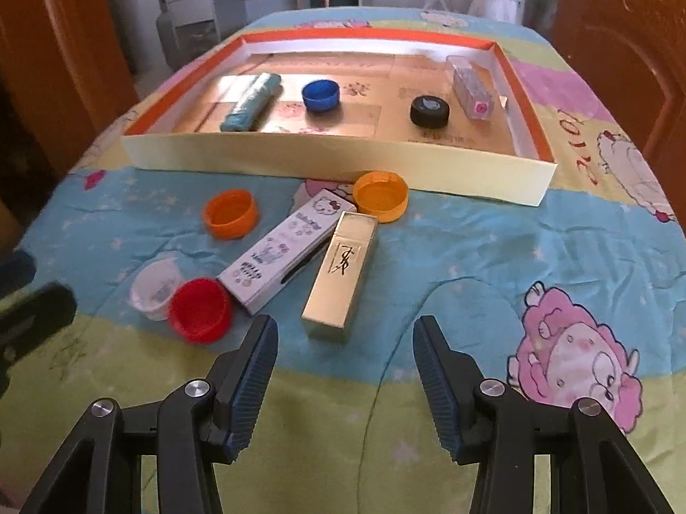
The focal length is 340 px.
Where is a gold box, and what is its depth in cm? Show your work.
Position in the image: (340, 273)
Opposite edges: (319, 268), (361, 280)
Size in pixels = √((361 − 319)² + (280 − 268)²) = 44 px
True size ≈ 1.9 cm
Distance = focal length × true size / size in pixels = 340 × 1.9 / 44 = 14.7 cm
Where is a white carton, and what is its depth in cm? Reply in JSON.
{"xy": [286, 252], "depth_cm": 15.8}
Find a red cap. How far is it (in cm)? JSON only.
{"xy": [200, 310], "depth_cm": 14.7}
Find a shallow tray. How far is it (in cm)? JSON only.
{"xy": [332, 165], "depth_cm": 19.4}
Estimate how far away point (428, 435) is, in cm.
11.0
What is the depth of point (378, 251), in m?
0.167
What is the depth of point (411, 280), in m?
0.156
